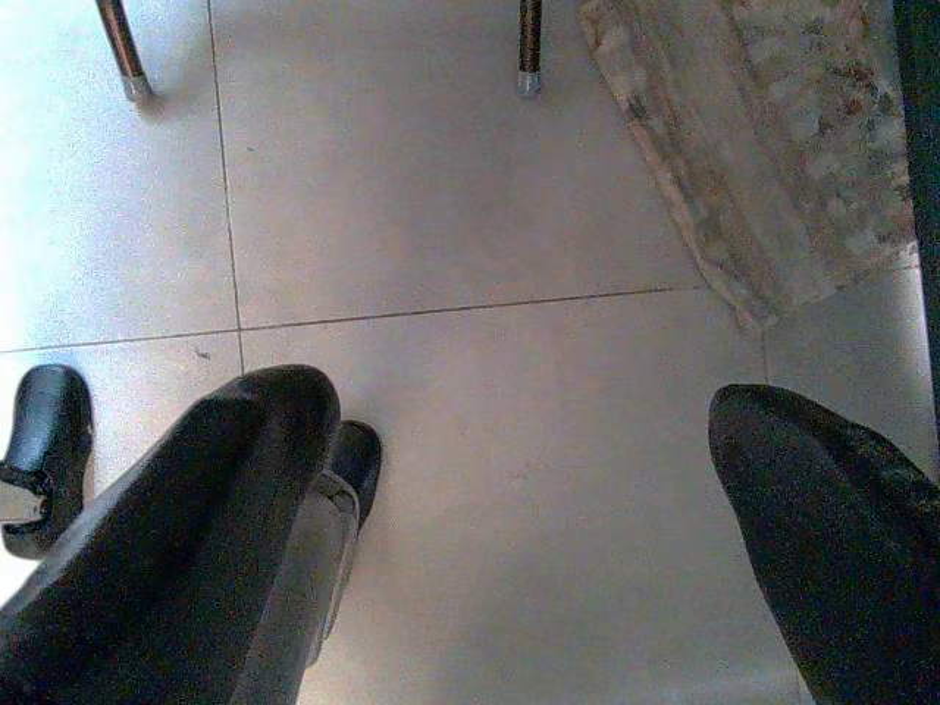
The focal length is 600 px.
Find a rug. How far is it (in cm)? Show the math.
Position in the image: (764, 132)
Edge pixels: (649, 167), (904, 139)
Apparent span = sqrt((904 - 649)^2 + (167 - 139)^2) = 257 px
Real span ≈ 29.9 cm
Depth = focal length * real span / apparent span = 600 * 29.9 / 257 = 69.8 cm
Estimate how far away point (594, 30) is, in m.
0.64
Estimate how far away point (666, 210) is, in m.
0.66
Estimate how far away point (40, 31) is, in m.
0.59
